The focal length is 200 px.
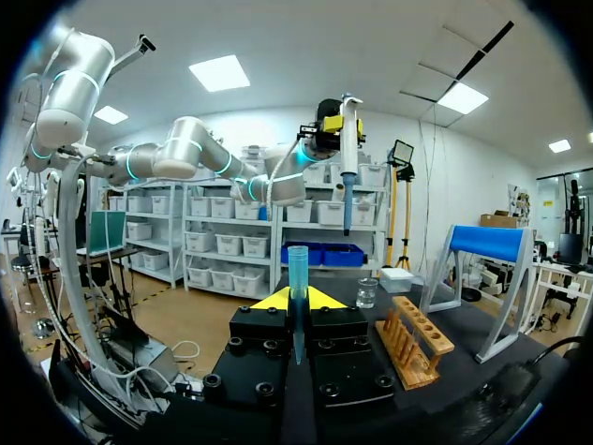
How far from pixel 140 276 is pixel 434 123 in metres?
5.22

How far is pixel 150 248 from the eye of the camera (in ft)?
8.55

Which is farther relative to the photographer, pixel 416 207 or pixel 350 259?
pixel 416 207

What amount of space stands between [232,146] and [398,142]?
2178 mm

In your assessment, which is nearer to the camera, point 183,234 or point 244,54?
point 244,54

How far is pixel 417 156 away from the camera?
2376 mm

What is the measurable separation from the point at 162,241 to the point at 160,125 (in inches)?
86.07

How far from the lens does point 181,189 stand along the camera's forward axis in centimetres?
247.4

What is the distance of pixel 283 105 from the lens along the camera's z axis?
8.333ft

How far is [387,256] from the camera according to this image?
1860 mm

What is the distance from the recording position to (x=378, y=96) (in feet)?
6.71

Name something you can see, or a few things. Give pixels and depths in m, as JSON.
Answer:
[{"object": "pipette", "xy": [349, 157], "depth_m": 0.260}]

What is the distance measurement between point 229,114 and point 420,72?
2.69 meters

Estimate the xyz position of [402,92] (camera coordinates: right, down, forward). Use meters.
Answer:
(1.324, -1.626, 1.817)

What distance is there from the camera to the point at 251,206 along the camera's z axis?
2.04 m

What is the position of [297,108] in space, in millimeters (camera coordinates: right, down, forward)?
(7, -1650, 2523)

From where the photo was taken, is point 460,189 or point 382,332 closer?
point 382,332

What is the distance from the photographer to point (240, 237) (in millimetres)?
2162
